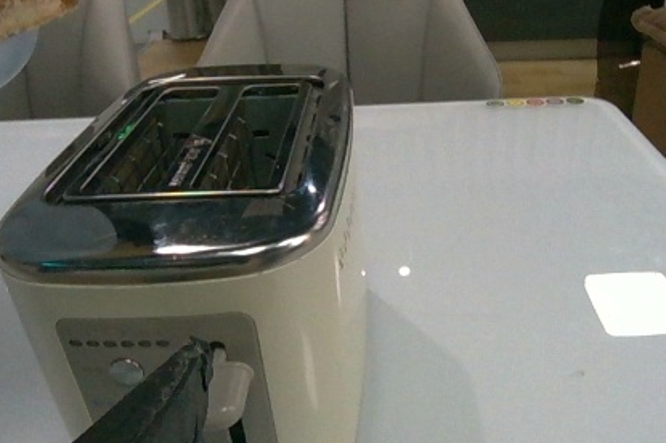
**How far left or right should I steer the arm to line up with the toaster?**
95 mm left.

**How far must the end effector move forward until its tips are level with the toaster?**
Approx. 161 mm.

